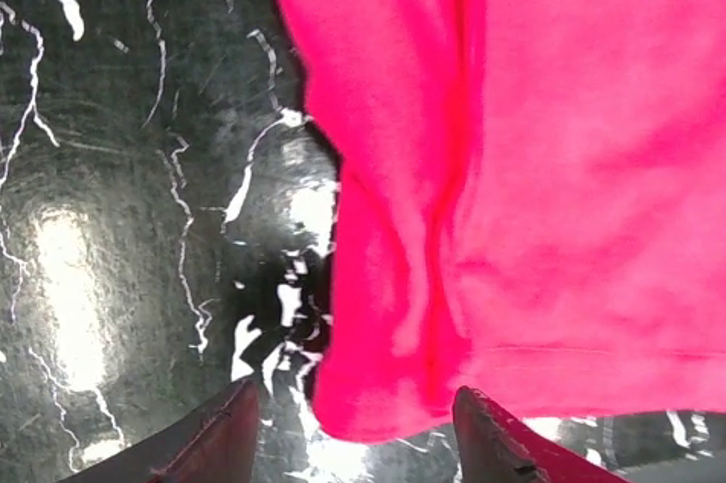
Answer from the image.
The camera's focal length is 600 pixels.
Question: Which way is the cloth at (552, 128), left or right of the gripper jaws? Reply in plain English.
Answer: Right!

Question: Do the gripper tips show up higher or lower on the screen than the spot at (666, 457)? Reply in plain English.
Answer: The gripper tips are higher in the picture.

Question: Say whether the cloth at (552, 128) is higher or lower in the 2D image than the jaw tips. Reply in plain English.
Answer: The cloth at (552, 128) is higher in the 2D image.

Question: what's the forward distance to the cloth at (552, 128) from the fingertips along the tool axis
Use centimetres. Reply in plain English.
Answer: Approximately 9.4 centimetres.

